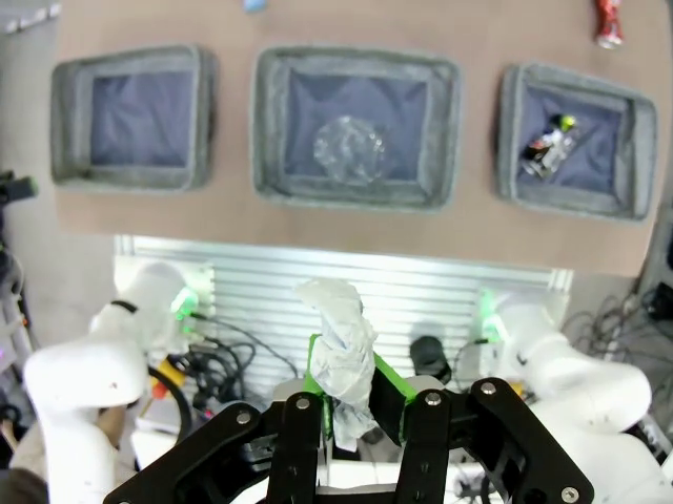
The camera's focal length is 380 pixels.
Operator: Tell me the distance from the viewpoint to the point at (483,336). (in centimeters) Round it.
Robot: Roughly 82 centimeters.
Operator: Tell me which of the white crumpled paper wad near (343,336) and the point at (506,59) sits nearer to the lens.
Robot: The white crumpled paper wad near (343,336) sits closer.
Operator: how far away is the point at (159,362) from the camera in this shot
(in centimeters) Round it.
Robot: That's 87 centimeters.
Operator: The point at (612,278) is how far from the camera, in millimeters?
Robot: I'd estimate 1572 millimeters.
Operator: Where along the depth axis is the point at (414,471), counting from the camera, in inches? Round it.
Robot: 3 inches or so.
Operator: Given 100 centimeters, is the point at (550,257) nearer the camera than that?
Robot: yes
